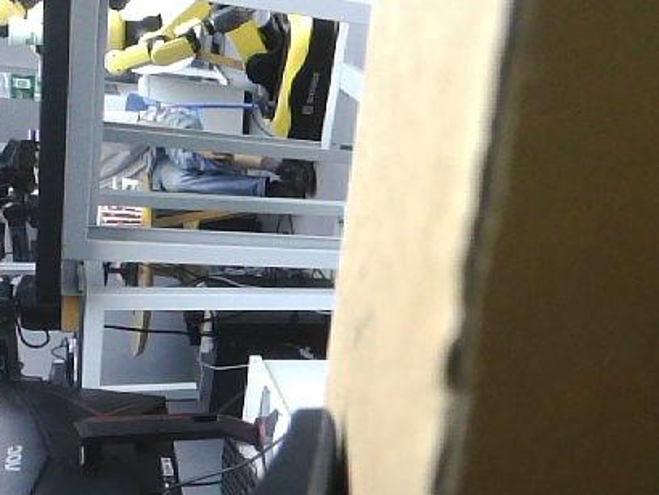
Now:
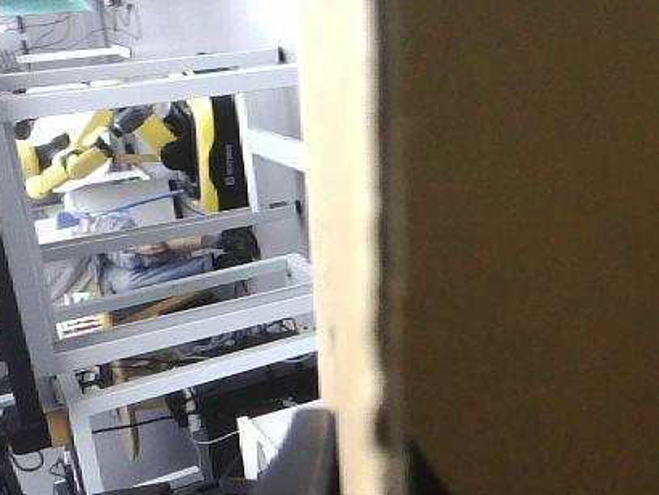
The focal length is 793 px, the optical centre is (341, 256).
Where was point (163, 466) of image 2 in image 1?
[163, 374]
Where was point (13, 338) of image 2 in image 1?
[51, 209]
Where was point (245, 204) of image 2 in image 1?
[316, 138]
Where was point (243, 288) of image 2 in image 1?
[288, 223]
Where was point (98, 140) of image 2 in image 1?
[190, 31]
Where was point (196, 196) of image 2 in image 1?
[269, 116]
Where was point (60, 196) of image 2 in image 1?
[136, 77]
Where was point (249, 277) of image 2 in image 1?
[298, 213]
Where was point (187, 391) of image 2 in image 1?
[208, 312]
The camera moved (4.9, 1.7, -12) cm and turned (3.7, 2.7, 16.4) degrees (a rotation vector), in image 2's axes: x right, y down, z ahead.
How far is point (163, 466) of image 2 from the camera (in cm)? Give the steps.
In image 1: (163, 374)
Lens distortion: small
Corrected for the turn = (163, 374) rotated by (-3.7, -2.7, -16.4) degrees = (170, 480)
Parallax in y = 480 − 466 = 14 px
Pixels from centre = 480 − 256 = 224 px
Depth = (focal length × move down − pixels from centre × move ahead) / parallax = (793 × 1.7 − 224 × (-12)) / 14 = (1348.1 − (-2688)) / 14 = 4036.1 / 14 = 288.3 cm
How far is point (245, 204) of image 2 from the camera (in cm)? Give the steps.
In image 1: (316, 138)
Lens distortion: small
Corrected for the turn = (316, 138) rotated by (-3.7, -2.7, -16.4) degrees = (254, 206)
Parallax in x = 254 − 245 = 9 px, too small to triangulate
Depth ≈ 315.4 cm
